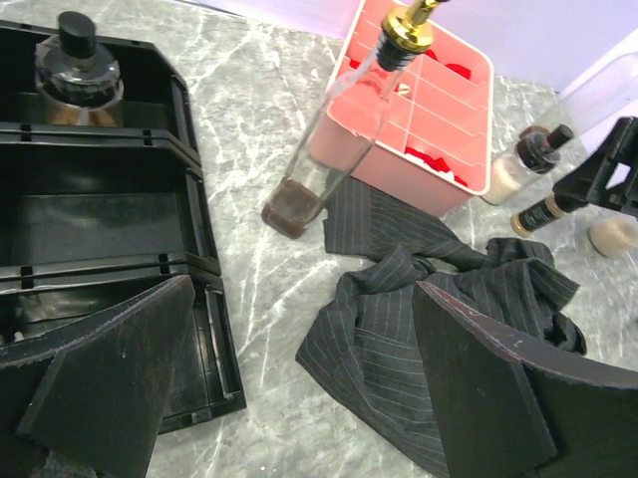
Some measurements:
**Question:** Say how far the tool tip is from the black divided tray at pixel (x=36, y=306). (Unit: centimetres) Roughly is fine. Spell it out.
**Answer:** Twenty-six centimetres.

